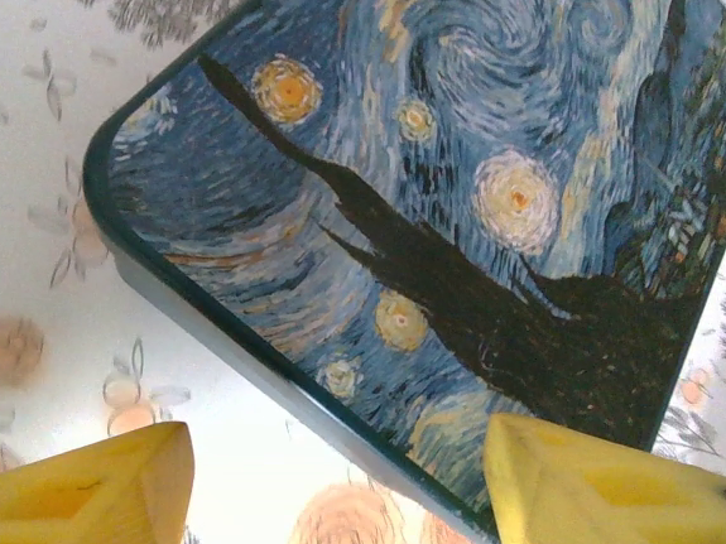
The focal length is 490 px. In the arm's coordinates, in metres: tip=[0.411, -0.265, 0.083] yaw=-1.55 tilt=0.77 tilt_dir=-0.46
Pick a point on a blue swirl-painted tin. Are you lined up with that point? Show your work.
Blue swirl-painted tin: at (451, 211)
Going straight down, the gripper lands at: (253, 416)
Error right in the image ≈ 0.027 m
Error up in the image ≈ 0.048 m
Image right, in the arm's axes = (cos(yaw), sin(yaw)) = (cos(-1.55), sin(-1.55)) = (0.021, -1.000)
Image up, in the arm's axes = (-sin(yaw), cos(yaw)) = (1.000, 0.021)
Move = error right × image right + error up × image up = 0.027 × (0.021, -1.000) + 0.048 × (1.000, 0.021) = (0.049, -0.026) m
Goal = tip + move = (0.411, -0.265) + (0.049, -0.026) = (0.460, -0.291) m
Distance to move = √(0.049² + (-0.026)²) = 0.055 m
Lined up (within 0.02 m)? 0.055 ≥ 0.02, so no
